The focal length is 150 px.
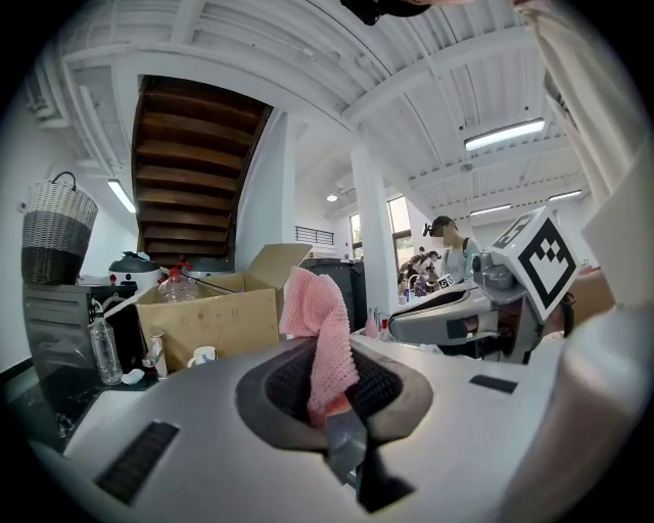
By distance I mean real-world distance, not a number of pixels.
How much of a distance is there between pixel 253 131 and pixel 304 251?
1531mm

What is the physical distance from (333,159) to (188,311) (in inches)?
147.13

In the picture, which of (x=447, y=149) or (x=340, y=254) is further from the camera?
(x=340, y=254)

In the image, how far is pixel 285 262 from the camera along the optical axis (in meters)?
0.739

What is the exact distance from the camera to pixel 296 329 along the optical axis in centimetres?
10.2

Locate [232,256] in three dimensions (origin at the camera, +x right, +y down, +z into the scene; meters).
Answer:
(-1.481, -0.079, 2.162)

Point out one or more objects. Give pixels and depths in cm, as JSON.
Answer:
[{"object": "cloth", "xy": [319, 317], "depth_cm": 10.2}]

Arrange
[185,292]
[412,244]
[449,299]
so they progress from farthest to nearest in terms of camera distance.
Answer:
[412,244] → [185,292] → [449,299]

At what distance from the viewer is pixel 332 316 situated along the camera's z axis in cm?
9.9

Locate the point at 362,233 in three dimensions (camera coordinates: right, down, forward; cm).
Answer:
(33.3, -28.3, 149.0)

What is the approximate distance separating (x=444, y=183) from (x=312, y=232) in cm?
443.9

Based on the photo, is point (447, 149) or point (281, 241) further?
point (447, 149)

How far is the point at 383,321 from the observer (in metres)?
1.031

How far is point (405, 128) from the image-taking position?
4.727ft

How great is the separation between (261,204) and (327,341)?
1.479 meters

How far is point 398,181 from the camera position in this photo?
7.146ft

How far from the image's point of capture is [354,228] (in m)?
6.226

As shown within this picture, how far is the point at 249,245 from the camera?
5.046 feet
